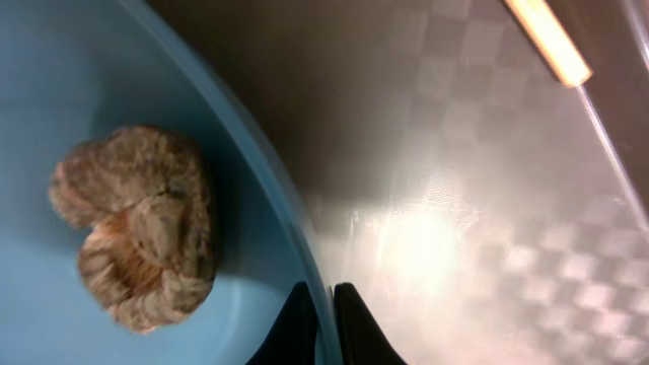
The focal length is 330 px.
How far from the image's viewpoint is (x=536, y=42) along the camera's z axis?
0.103 m

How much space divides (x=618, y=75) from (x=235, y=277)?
0.147 meters

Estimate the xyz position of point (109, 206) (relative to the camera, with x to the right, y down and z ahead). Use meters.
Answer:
(-0.065, 0.007, 0.098)

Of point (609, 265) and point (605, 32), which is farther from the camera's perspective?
point (609, 265)

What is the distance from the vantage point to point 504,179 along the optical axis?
118 millimetres

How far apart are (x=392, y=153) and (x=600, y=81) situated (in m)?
0.071

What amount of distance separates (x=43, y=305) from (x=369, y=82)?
0.507 feet

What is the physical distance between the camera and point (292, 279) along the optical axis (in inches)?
4.40

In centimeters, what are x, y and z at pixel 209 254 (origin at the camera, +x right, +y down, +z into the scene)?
(-3.6, 2.2, 10.1)

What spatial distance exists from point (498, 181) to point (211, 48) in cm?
10.8

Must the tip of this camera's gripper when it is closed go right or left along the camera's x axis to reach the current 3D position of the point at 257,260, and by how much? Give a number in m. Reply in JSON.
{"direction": "left", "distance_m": 0.024}

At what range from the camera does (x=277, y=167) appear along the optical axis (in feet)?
0.378

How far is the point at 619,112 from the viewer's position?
0.359 ft

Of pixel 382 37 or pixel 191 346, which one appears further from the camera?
pixel 191 346

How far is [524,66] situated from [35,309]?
20.4cm

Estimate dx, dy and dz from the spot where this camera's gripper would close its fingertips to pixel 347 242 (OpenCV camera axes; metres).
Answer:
(0.009, -0.011, 0.029)

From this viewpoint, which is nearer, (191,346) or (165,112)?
(165,112)

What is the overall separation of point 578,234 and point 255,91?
13.0cm

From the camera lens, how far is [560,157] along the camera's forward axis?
0.377 ft

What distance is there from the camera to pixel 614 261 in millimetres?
127

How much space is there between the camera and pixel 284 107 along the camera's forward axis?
4.32 inches

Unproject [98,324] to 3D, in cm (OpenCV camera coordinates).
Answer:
(-9.4, 5.8, 13.4)

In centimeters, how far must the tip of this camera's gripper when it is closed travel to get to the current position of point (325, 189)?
3.9

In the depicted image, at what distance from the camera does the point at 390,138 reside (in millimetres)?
113

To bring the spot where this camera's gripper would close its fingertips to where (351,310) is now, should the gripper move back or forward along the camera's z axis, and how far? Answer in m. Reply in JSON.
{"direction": "back", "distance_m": 0.022}
